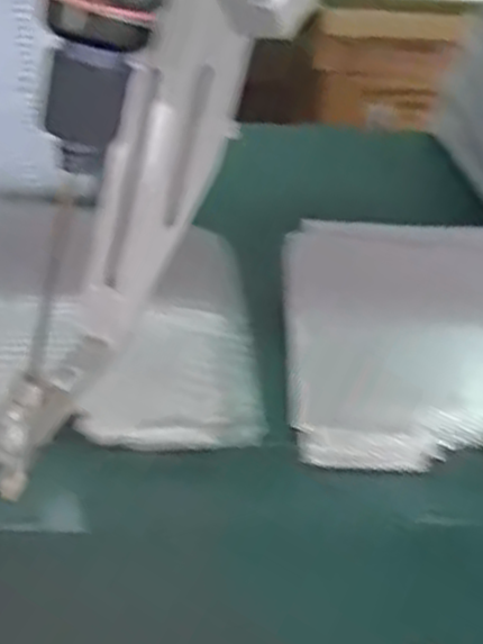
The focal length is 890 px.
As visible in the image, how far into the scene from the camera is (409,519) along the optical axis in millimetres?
1189

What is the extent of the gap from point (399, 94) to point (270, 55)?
14.15 inches

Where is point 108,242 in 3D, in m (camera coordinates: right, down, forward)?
(-0.051, -0.030, 0.336)

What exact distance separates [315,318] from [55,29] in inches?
24.45

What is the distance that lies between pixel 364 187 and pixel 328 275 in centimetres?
46.0

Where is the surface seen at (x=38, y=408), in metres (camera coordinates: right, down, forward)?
(-0.071, 0.030, 0.308)

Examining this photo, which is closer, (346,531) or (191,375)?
(191,375)

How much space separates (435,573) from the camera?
3.865 feet

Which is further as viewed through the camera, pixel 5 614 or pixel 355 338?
pixel 5 614

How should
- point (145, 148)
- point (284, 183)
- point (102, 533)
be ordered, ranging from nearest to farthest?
point (145, 148) < point (102, 533) < point (284, 183)

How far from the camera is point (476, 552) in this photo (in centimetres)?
116.6

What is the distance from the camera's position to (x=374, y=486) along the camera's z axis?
120.5 cm

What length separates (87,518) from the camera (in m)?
1.143

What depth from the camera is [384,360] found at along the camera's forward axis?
811mm

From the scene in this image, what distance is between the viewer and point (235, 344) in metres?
0.819

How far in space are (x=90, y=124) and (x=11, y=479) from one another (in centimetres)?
13.1

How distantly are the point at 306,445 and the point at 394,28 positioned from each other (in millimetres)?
1824

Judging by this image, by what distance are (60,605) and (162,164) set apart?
0.959m

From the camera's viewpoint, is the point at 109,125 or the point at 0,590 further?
the point at 0,590

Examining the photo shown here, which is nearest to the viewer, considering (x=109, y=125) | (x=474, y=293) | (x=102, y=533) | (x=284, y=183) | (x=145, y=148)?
(x=109, y=125)

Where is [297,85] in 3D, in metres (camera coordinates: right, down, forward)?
(0.151, -0.641, 2.429)

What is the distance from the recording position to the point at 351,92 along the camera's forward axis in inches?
95.18

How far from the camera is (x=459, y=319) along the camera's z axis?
0.878 meters
